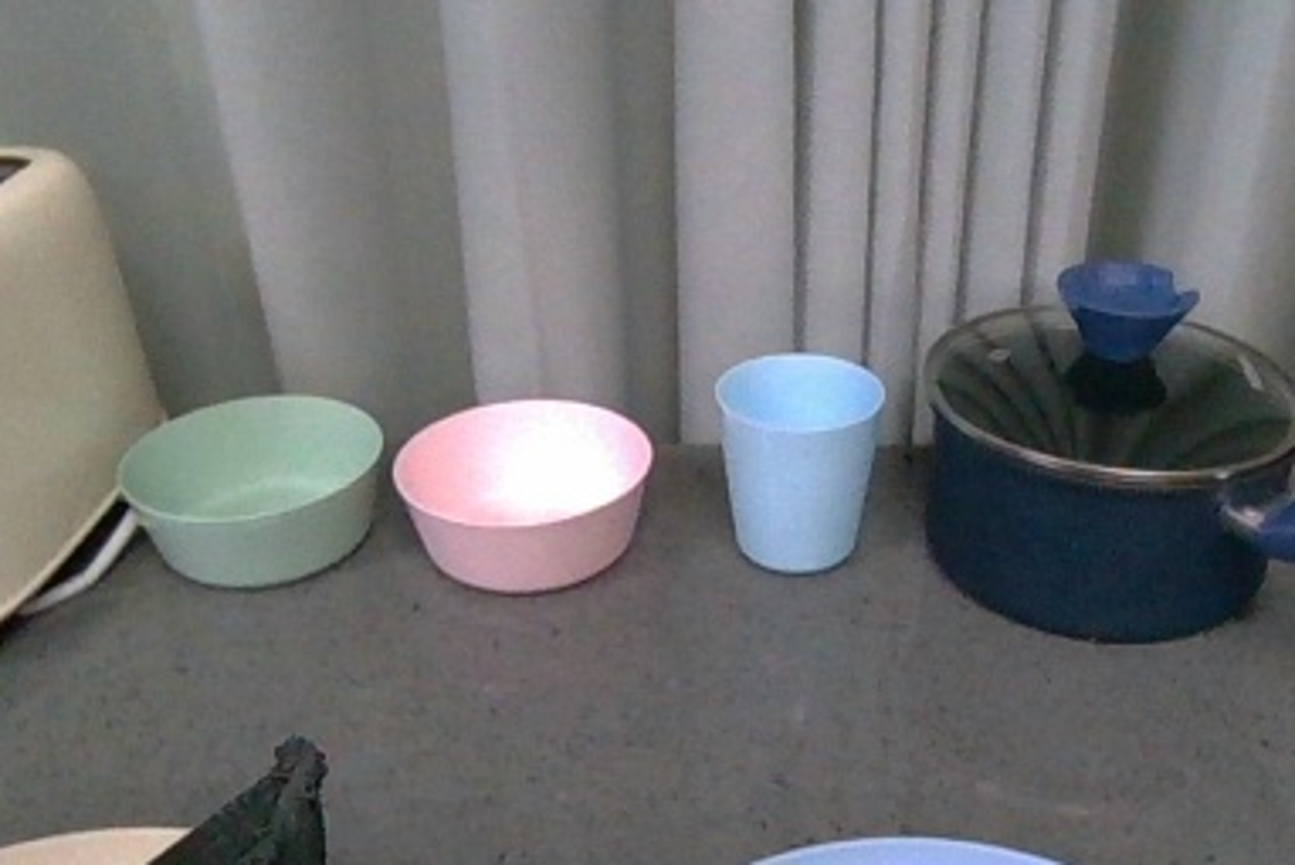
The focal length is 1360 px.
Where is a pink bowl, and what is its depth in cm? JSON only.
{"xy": [516, 490], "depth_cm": 65.6}
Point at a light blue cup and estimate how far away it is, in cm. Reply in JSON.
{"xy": [811, 503], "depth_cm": 59.4}
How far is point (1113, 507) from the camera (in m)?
0.537
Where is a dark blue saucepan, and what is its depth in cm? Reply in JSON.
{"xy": [1113, 503], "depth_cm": 53.6}
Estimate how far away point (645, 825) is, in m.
0.481
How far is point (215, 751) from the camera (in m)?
0.509
